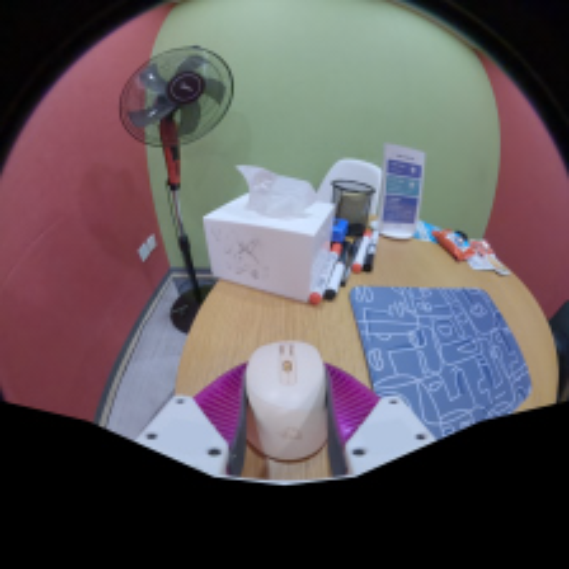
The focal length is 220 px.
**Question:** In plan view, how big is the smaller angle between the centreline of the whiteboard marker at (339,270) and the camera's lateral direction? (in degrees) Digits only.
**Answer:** 67

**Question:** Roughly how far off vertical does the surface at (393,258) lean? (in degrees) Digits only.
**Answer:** 90

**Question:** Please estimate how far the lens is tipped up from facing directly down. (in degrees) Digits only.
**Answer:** 51

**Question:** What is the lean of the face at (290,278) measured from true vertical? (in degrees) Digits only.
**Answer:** 1

